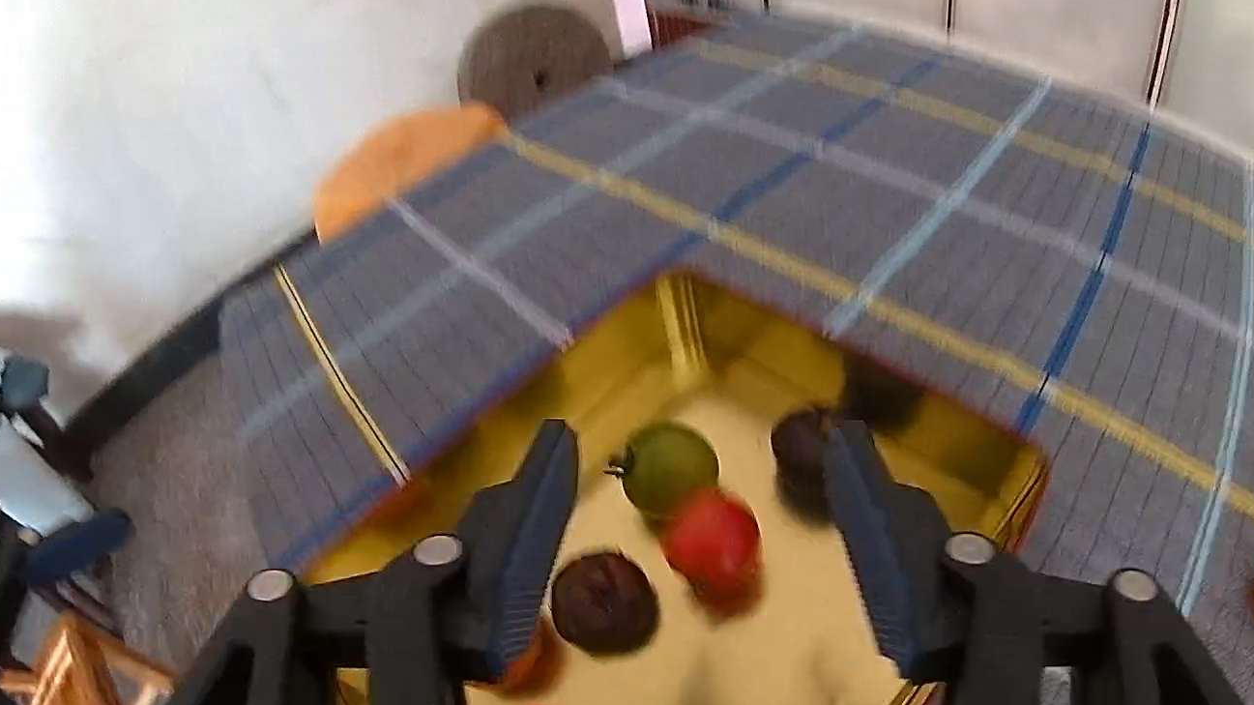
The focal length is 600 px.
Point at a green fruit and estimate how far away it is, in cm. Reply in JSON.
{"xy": [664, 460], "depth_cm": 20.2}
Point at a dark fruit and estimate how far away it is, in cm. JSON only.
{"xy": [605, 600], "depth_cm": 17.6}
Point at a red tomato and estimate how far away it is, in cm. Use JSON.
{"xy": [713, 539], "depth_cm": 17.8}
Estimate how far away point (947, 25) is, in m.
1.025
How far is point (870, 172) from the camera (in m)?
0.367
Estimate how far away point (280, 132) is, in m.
1.214
